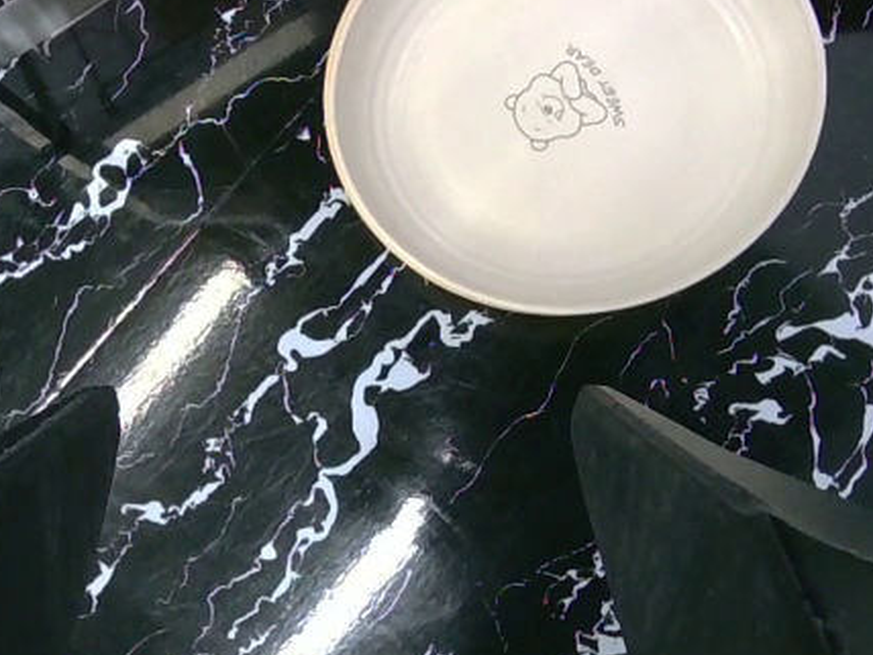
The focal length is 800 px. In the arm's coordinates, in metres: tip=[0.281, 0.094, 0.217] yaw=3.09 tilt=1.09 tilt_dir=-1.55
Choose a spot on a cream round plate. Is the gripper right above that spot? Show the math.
Cream round plate: pixel (578, 64)
Going straight down, the gripper lands at: (416, 445)
Gap right in the picture ≈ 0.077 m
Gap up in the picture ≈ 0.168 m
Picture right, in the arm's axes = (cos(yaw), sin(yaw)) = (cos(3.09), sin(3.09)) = (-0.999, 0.052)
Picture up, in the arm's axes = (-sin(yaw), cos(yaw)) = (-0.052, -0.999)
Move = gap right · picture right + gap up · picture up = 0.077 · (-0.999, 0.052) + 0.168 · (-0.052, -0.999) = (-0.086, -0.164) m
Target = tip + move = (0.281, 0.094) + (-0.086, -0.164) = (0.195, -0.070) m
Distance to move = √((-0.086)² + (-0.164)²) = 0.185 m
Lined up (within 0.02 m)? 0.185 ≥ 0.02, so no
